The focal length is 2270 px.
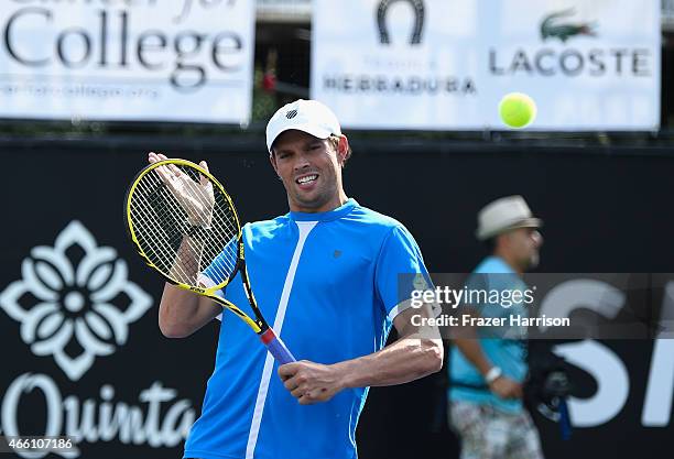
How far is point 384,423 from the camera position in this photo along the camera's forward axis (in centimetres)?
1087

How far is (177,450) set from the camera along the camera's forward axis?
10805 mm

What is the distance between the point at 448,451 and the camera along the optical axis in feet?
35.6

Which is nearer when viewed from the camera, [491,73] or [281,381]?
[281,381]

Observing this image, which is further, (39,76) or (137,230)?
(39,76)

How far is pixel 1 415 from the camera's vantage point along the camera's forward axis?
10.8 meters

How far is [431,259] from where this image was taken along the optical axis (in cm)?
1090

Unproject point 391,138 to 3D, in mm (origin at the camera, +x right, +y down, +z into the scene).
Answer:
(281, -471, 11711)

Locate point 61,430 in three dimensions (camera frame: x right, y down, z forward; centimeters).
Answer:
(-131, 95, 1075)

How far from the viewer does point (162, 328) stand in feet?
20.0

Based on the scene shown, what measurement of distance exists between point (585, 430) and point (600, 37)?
1950mm

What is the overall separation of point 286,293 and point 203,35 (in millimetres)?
5503

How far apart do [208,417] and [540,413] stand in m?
5.14

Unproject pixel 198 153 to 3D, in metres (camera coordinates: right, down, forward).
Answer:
(-0.66, -0.36, 10.87)

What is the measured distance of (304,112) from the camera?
5.89 m

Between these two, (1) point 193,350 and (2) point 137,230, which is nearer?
(2) point 137,230

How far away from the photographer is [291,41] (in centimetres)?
1445

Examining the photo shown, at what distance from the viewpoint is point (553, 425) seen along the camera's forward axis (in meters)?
10.9

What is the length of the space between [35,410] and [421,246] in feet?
6.54

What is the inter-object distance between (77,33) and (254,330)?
5.76m

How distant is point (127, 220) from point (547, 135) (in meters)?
5.83
